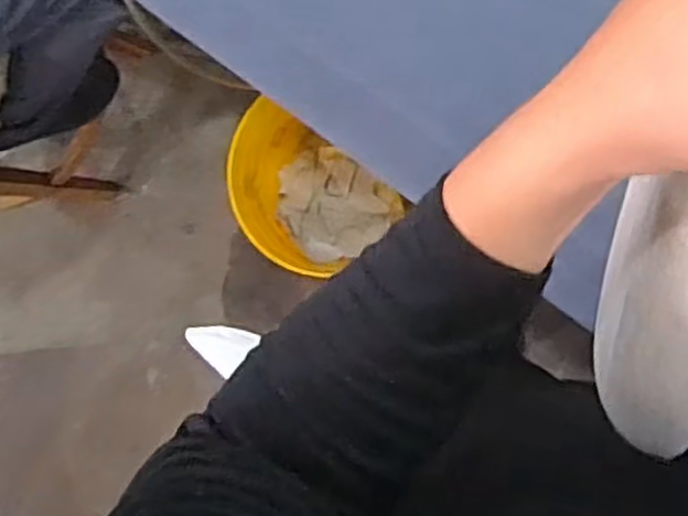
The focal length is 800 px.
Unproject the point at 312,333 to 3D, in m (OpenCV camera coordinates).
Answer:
(-0.013, 0.033, 0.394)

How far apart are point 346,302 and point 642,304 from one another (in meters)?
0.141

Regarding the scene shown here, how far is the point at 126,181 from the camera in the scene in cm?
176.2

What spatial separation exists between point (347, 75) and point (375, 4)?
85 millimetres

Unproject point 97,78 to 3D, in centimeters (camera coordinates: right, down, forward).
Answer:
(-41.7, -31.5, 141.7)

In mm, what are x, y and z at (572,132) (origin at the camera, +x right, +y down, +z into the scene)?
(85, -46, 285)

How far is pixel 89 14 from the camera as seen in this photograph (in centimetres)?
120.5

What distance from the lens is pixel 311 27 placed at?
2.851 feet

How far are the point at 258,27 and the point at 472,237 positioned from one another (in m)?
0.607

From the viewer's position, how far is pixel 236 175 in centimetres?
129.0

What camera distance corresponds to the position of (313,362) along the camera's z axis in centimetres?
39.0

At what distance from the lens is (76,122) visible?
1461mm

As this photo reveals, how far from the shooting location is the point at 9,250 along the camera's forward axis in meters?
1.798

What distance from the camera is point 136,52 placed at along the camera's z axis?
5.442ft

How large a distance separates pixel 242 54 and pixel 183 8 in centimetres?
7.7

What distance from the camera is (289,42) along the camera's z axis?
2.858 feet
